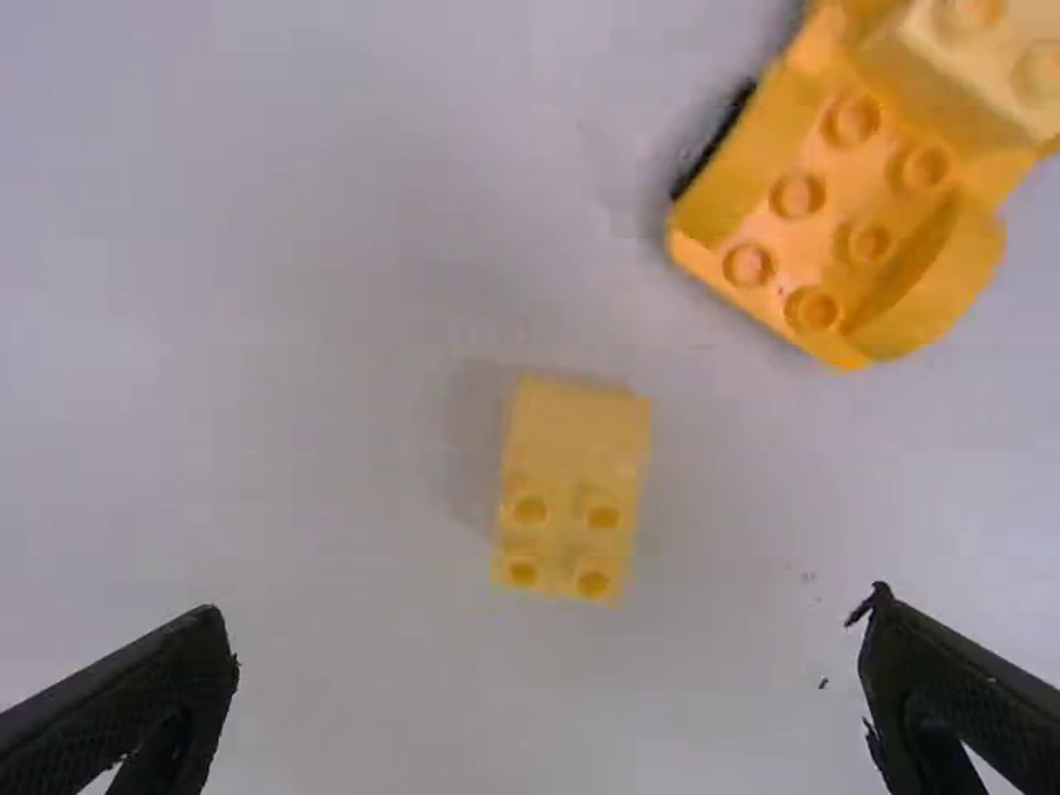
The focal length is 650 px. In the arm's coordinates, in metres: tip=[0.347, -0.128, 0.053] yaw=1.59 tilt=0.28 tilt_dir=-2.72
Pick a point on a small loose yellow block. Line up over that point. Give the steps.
Small loose yellow block: at (572, 487)
Going straight down, the gripper lands at: (574, 502)
Gap right in the image ≈ 0.000 m
Gap up in the image ≈ 0.003 m
Image right, in the arm's axes = (cos(yaw), sin(yaw)) = (cos(1.59), sin(1.59)) = (-0.019, 1.000)
Image up, in the arm's axes = (-sin(yaw), cos(yaw)) = (-1.000, -0.019)
Move = gap right * image right + gap up * image up = 0.000 * (-0.019, 1.000) + 0.003 * (-1.000, -0.019) = (-0.003, 0.000) m
Goal = tip + move = (0.347, -0.128) + (-0.003, 0.000) = (0.344, -0.128) m
Distance to move = sqrt((-0.003)^2 + 0.000^2) = 0.003 m
Lined up to begin with (within 0.02 m)? 0.003 < 0.02, so yes
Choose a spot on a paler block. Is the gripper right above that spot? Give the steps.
Paler block: at (978, 57)
Going straight down, the gripper lands at: (574, 502)
Gap right in the image ≈ 0.071 m
Gap up in the image ≈ 0.088 m
Image right, in the arm's axes = (cos(yaw), sin(yaw)) = (cos(1.59), sin(1.59)) = (-0.019, 1.000)
Image up, in the arm's axes = (-sin(yaw), cos(yaw)) = (-1.000, -0.019)
Move = gap right * image right + gap up * image up = 0.071 * (-0.019, 1.000) + 0.088 * (-1.000, -0.019) = (-0.089, 0.069) m
Goal = tip + move = (0.347, -0.128) + (-0.089, 0.069) = (0.258, -0.059) m
Distance to move = sqrt((-0.089)^2 + 0.069^2) = 0.113 m
Lined up (within 0.02 m)? 0.113 >= 0.02, so no
